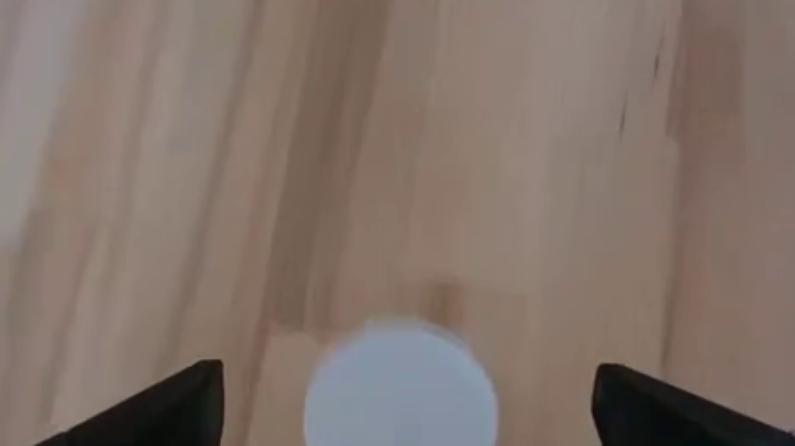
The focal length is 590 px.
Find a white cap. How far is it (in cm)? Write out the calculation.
Pixel: (403, 401)
Opposite edges: (304, 422), (495, 422)
Apparent size = 495 − 304 = 191 px
True size ≈ 4.3 cm
Depth = focal length × true size ÷ apparent size = 590 × 4.3 ÷ 191 = 13.3 cm
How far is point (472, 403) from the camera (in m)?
0.133
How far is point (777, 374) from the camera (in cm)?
19.8
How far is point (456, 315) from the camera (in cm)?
20.5
